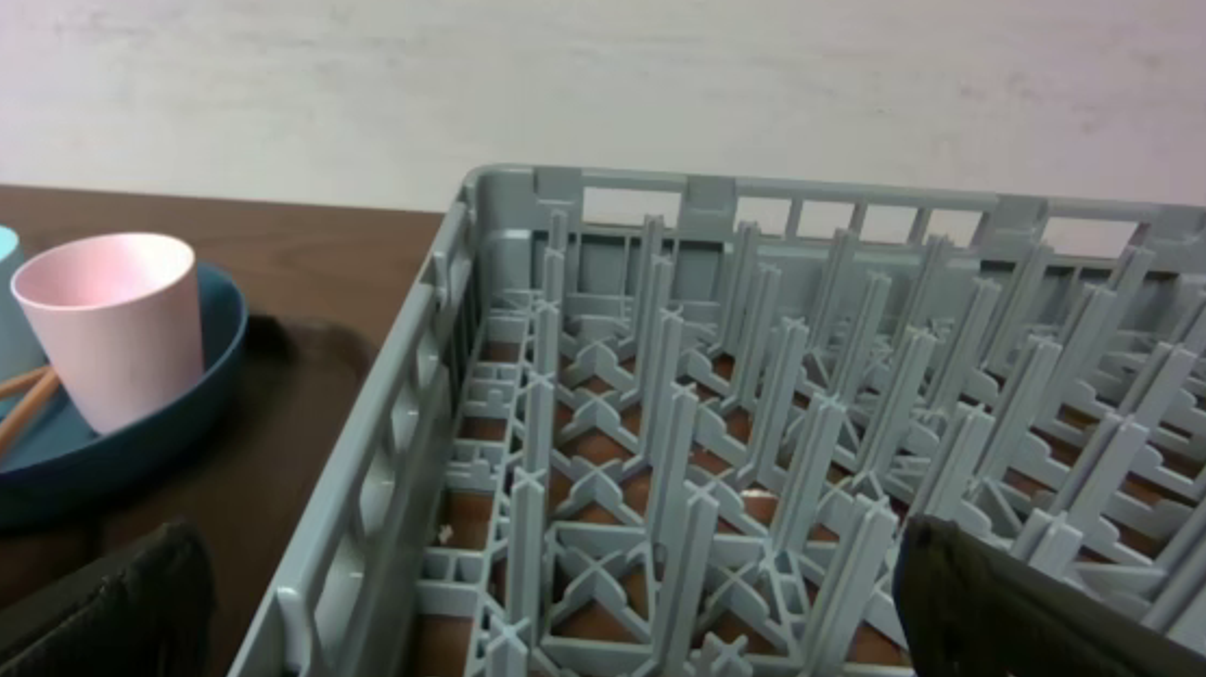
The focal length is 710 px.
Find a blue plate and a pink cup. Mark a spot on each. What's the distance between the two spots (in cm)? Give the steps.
Blue plate: at (63, 467), depth ≈ 27.9 cm
Pink cup: at (142, 341), depth ≈ 30.5 cm
Gap in the image plane ≈ 5.2 cm
Depth gap = 30.5 - 27.9 = 2.6 cm
Distance = sqrt(gap in the image plane^2 + depth gap^2) = sqrt(5.2^2 + 2.6^2) = 5.8 cm
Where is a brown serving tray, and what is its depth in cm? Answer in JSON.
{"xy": [237, 487], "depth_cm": 32.7}
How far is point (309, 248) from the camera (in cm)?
54.3
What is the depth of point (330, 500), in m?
0.191
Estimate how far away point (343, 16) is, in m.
0.533
